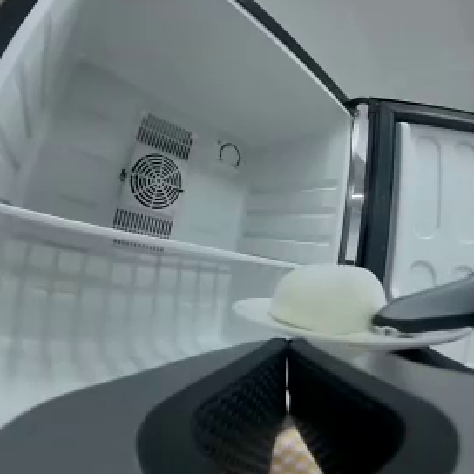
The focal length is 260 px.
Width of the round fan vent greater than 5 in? no
